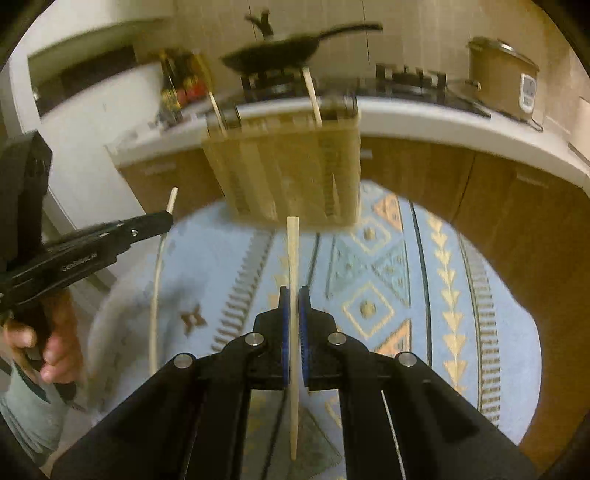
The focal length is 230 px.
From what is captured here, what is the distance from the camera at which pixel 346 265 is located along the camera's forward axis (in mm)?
255

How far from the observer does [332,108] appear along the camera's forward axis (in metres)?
0.23

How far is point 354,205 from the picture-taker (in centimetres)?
25.8

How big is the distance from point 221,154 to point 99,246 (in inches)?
7.37

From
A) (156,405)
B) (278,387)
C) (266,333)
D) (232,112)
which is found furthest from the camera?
(232,112)

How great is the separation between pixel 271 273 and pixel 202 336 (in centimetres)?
11.2

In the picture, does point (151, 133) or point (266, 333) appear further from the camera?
point (151, 133)

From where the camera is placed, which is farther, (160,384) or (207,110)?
(207,110)

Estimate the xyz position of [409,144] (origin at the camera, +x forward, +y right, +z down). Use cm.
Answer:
(36.0, 21.7, -17.9)

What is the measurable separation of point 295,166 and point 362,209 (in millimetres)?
129

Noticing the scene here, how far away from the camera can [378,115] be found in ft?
1.08

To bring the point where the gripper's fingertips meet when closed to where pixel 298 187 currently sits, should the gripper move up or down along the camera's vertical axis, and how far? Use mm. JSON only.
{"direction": "up", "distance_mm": 96}

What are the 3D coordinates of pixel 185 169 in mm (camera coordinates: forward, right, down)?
(526, -283, -186)

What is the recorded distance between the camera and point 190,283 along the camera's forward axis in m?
0.28

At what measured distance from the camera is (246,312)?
9.39 inches

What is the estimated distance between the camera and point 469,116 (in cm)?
30.9

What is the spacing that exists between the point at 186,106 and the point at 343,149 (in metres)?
0.81

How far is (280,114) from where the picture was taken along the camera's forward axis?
25.4cm

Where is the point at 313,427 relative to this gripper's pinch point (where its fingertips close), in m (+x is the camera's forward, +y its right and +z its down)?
(0.018, 0.016, 0.125)

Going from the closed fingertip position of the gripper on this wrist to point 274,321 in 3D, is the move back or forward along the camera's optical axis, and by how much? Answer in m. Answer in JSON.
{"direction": "back", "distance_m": 0.035}

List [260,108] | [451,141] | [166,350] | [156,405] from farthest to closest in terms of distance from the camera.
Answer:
[260,108], [451,141], [166,350], [156,405]

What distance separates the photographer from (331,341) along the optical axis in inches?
3.08

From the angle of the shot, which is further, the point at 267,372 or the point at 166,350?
the point at 166,350

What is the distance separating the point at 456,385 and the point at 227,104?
71.1cm

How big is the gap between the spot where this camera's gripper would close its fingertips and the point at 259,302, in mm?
125

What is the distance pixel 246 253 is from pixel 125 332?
219mm

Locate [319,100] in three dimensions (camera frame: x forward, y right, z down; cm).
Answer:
(39.4, 5.3, -28.2)
